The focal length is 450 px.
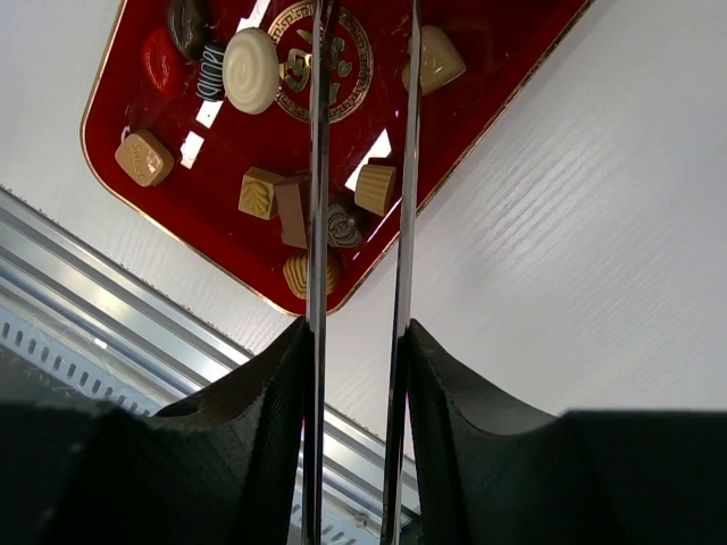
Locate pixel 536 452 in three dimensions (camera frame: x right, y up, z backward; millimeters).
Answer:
(16, -16, -40)

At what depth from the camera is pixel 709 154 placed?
7.90 inches

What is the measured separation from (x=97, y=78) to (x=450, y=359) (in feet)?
0.728

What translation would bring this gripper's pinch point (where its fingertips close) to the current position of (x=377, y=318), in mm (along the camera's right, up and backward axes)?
(10, -10, -122)

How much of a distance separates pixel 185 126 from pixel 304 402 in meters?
0.184

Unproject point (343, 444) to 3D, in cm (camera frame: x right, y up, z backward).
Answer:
(-1.6, -12.6, -32.3)

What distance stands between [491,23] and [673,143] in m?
0.100

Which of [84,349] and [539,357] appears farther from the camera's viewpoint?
[84,349]

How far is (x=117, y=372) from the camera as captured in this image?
33.1 cm

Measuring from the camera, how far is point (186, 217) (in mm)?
255

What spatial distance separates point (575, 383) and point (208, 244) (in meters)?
0.232

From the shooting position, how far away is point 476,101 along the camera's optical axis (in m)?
0.205

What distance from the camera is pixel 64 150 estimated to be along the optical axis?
0.259 m

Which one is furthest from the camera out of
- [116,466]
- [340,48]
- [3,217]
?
[3,217]

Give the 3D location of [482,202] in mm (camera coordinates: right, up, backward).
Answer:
(60, 36, -229)

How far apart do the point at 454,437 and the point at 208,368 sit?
28.8cm

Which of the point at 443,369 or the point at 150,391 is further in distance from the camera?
the point at 150,391

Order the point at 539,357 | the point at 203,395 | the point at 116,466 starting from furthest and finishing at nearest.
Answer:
1. the point at 539,357
2. the point at 203,395
3. the point at 116,466

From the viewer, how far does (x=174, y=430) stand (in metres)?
0.043

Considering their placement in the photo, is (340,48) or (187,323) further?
(187,323)

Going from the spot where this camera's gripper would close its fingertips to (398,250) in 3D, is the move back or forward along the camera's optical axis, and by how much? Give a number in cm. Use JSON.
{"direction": "forward", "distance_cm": 9.8}

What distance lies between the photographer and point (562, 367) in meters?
0.263

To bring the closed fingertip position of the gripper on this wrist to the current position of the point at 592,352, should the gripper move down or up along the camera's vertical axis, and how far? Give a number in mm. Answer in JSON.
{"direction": "down", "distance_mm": 29}

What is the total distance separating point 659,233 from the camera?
22.0 centimetres

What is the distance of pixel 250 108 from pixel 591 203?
0.573 feet

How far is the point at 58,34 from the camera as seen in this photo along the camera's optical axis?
0.754 ft

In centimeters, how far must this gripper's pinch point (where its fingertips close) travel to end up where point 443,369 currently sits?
5.6
